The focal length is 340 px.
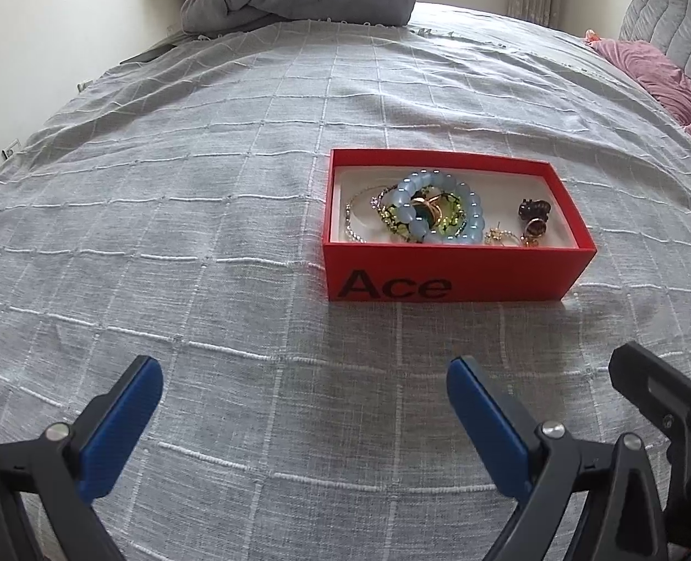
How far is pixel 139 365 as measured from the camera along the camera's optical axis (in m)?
0.09

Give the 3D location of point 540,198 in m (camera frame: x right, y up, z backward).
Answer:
(0.151, 0.059, -0.223)

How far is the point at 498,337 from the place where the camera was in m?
0.21

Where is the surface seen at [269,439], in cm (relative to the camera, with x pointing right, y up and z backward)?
(-4.0, -9.0, -17.1)

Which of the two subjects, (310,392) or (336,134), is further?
(336,134)

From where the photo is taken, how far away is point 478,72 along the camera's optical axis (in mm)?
487

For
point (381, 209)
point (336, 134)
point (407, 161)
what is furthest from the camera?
point (336, 134)

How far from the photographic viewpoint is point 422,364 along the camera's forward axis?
0.20 meters

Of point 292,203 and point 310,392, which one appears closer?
point 310,392

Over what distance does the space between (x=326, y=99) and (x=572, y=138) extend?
12.94 inches

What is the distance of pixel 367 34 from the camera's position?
23.93 inches

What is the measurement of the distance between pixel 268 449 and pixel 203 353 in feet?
0.25

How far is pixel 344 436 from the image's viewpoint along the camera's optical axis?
174 mm

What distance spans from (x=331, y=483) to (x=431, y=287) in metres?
0.13

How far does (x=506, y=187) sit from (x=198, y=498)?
0.948ft

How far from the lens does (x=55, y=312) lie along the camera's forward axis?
206 millimetres

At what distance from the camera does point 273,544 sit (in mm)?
135

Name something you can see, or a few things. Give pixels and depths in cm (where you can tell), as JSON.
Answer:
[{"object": "thin silver chain bracelet", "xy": [356, 218]}, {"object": "pale blue beaded bracelet", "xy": [444, 210]}, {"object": "grey checked bedspread", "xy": [207, 226], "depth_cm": 26.4}, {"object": "open red cardboard box", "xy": [449, 270], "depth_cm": 19.4}]
